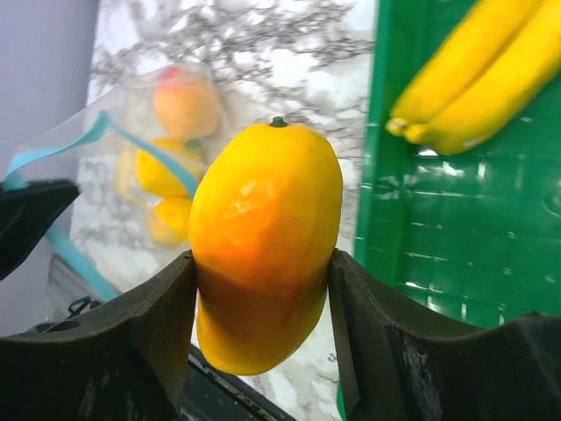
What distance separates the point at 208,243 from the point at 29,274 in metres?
0.77

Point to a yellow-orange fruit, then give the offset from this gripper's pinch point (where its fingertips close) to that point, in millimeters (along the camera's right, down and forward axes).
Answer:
(262, 201), offset (-1, -23, -36)

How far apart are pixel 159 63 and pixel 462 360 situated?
55.6 cm

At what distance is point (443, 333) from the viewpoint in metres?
0.06

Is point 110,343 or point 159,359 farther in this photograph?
point 159,359

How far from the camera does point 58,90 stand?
2.104 feet

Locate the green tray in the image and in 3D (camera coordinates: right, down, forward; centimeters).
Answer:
(437, 264), at (12.5, 4.2, 27.7)

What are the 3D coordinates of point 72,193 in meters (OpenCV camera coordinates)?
(-0.168, -0.016, 0.272)

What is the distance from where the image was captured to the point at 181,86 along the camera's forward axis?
376 millimetres

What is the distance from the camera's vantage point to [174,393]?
0.10 metres

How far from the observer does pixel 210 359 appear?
0.484 feet

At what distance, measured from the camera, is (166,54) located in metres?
0.49

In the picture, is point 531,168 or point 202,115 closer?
point 531,168

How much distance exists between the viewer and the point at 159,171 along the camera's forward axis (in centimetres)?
39.7

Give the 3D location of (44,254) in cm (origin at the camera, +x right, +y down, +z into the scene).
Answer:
(-49.9, 8.7, 70.9)

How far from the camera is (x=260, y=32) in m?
0.39

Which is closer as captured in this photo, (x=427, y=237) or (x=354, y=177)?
(x=427, y=237)

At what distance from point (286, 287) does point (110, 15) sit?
659mm

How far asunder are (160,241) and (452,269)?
303 mm
